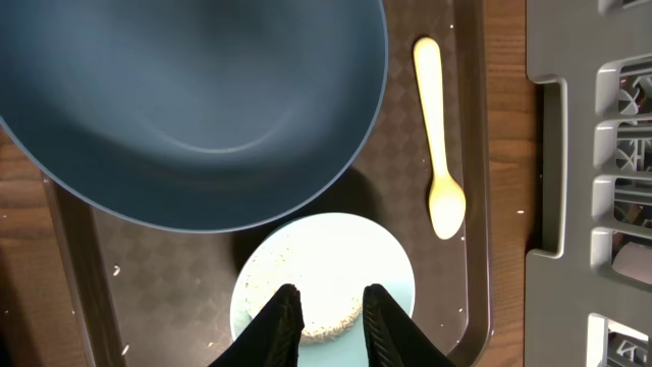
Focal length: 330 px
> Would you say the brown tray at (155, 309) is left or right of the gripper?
left
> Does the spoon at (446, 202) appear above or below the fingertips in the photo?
above
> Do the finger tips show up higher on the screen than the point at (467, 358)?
yes
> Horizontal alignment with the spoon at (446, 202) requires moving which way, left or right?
right
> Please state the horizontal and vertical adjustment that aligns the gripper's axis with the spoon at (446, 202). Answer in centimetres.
9.7 right, 6.0 down
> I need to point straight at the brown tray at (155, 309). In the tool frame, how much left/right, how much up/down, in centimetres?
11.8 left, 10.4 down
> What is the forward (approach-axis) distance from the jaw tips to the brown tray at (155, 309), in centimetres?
9.3
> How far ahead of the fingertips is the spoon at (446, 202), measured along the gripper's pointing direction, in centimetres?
16.5
